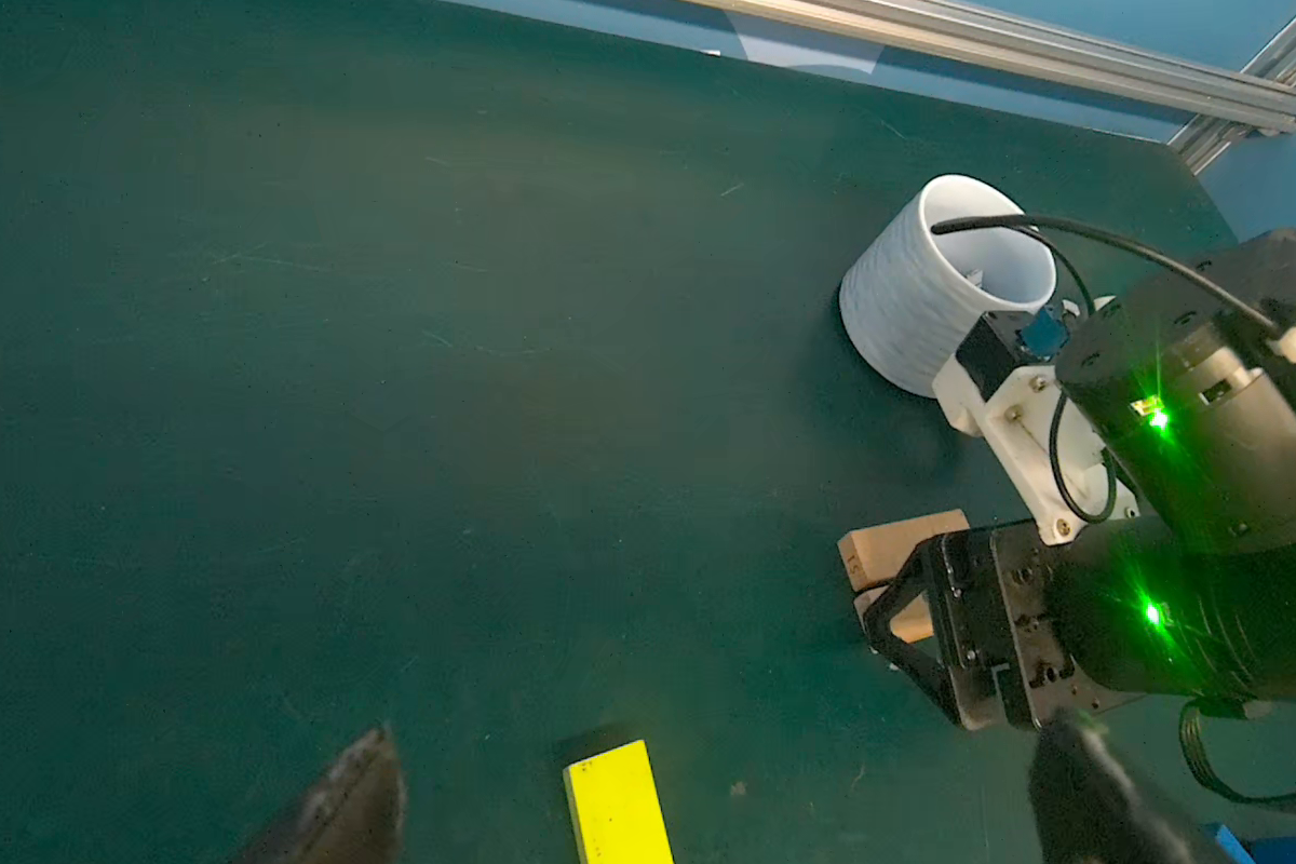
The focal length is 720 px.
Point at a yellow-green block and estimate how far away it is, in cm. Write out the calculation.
Location: (624, 846)
Edge pixels: (577, 846), (664, 827)
Span in the image = sqrt((664 - 577)^2 + (846 - 827)^2) = 89 px
Physical span ≈ 3.0 cm
Distance from the camera = focal length * physical span / span in the image = 720 * 3.0 / 89 = 24.3 cm
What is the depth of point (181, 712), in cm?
24.3
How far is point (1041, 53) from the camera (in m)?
0.584
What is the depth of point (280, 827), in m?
0.076
